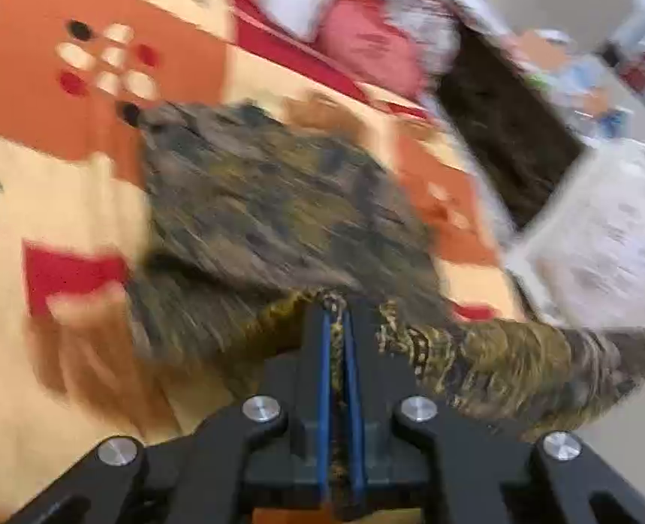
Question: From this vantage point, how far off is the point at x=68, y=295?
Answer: It's roughly 27.7 cm from the lens.

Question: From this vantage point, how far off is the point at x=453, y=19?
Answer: It's roughly 160.5 cm from the lens.

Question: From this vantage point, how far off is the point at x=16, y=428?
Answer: It's roughly 20.0 cm from the lens.

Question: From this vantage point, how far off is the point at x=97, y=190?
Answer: It's roughly 33.3 cm from the lens.

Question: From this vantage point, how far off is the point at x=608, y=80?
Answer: It's roughly 188.2 cm from the lens.

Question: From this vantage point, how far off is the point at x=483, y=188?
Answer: It's roughly 131.8 cm from the lens.

